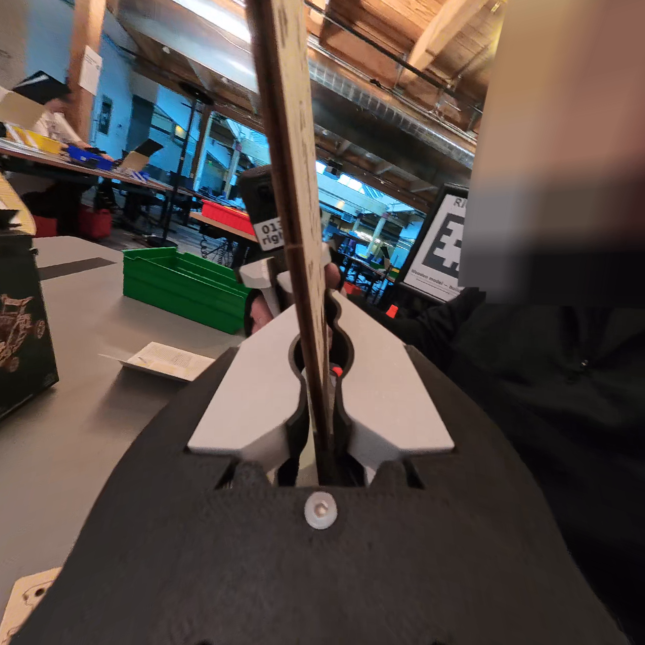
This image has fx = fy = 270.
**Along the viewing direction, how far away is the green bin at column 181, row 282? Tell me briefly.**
About 0.603 metres from the camera.

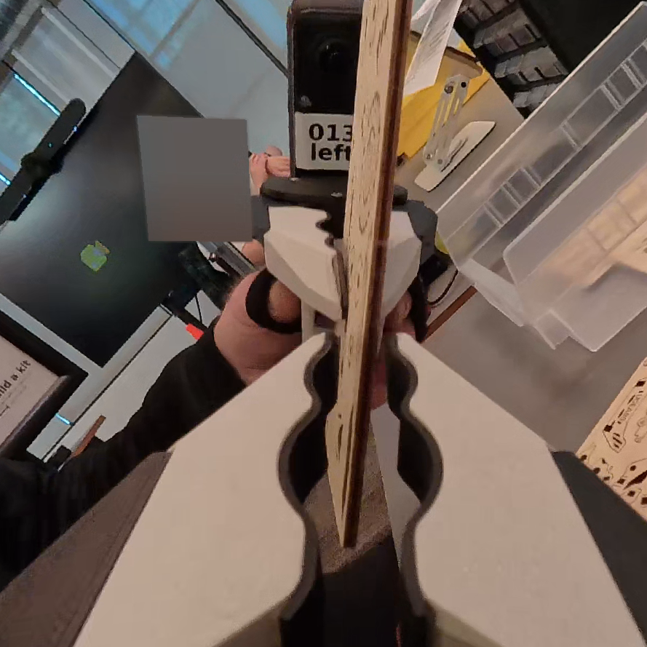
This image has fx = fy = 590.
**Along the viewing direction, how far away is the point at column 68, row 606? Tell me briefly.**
About 0.068 metres from the camera.

